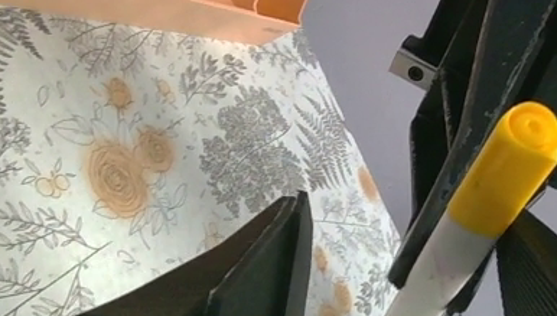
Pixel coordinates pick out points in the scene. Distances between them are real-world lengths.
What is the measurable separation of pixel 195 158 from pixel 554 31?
0.987 ft

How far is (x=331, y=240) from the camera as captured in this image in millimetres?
552

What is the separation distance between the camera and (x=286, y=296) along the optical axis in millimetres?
118

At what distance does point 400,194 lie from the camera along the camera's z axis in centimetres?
76.8

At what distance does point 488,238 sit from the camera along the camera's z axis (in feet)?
0.406

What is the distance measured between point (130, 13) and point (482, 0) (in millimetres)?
267

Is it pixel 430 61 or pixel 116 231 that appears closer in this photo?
pixel 430 61

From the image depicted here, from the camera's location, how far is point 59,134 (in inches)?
13.30

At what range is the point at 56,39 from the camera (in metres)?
0.360

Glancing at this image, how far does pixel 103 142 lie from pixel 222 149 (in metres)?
0.111

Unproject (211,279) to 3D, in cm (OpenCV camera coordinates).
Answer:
(-0.9, 1.8, 9.6)

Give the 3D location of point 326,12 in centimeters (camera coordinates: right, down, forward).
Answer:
(6.0, -17.7, 74.9)

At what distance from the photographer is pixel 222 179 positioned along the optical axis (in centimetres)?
44.5

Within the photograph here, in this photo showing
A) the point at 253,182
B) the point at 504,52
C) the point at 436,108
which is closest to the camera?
the point at 504,52

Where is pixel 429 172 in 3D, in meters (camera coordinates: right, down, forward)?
(0.048, 0.005, 0.194)

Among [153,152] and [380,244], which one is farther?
[380,244]

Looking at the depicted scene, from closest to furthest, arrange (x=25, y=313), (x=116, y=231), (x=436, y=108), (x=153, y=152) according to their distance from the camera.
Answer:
1. (x=436, y=108)
2. (x=25, y=313)
3. (x=116, y=231)
4. (x=153, y=152)

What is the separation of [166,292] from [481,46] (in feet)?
0.359

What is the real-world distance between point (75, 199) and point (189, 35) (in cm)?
18.9

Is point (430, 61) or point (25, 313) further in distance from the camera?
point (25, 313)

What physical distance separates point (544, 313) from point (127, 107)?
1.095 ft

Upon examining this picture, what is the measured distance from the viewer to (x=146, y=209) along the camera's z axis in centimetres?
37.1

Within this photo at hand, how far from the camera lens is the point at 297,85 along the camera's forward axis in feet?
2.022
